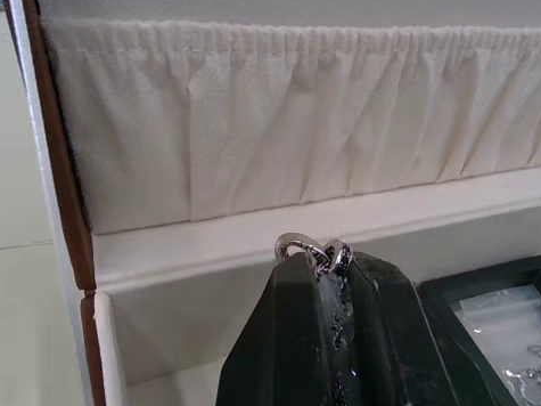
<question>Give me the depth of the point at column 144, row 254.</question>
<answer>approx. 129 millimeters</answer>
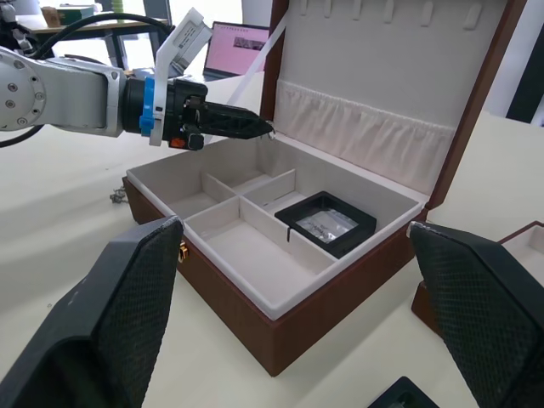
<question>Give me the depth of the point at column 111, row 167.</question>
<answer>approx. 446 millimeters</answer>
